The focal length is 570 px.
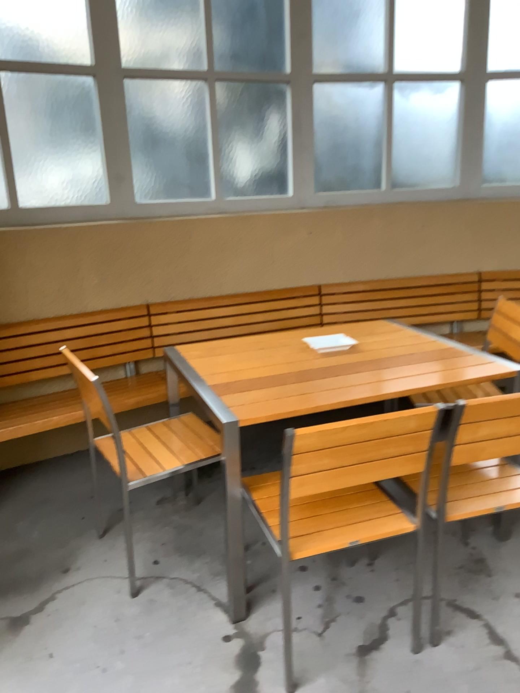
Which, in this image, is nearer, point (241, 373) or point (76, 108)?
point (241, 373)

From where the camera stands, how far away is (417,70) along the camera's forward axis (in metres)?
3.57

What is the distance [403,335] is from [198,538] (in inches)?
49.1

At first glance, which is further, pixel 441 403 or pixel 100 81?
pixel 100 81

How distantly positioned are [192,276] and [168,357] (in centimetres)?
114

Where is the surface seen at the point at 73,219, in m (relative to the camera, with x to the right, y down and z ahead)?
(-0.96, -0.62, 2.97)

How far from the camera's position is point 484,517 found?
2.38 m

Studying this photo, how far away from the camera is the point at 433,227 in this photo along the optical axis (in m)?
3.69

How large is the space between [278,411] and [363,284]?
2.02m

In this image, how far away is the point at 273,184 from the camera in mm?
3580

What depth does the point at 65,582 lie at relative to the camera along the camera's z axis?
2135mm

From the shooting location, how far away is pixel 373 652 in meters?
1.79

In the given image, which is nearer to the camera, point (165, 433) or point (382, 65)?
point (165, 433)

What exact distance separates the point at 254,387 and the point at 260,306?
150cm

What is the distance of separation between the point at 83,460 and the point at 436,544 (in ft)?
6.44

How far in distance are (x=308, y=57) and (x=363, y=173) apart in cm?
77

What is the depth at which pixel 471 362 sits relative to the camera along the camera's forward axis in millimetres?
2213

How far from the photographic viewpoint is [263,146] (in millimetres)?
3480

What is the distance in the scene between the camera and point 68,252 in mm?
2957

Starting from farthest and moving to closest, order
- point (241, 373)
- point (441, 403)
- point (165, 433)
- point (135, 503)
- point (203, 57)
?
1. point (203, 57)
2. point (135, 503)
3. point (165, 433)
4. point (241, 373)
5. point (441, 403)

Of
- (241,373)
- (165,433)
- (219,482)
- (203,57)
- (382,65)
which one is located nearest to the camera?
(241,373)

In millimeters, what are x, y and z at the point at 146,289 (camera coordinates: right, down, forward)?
(-630, -276, 3215)

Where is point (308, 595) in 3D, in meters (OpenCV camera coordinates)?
(0.18, 0.91, 2.04)
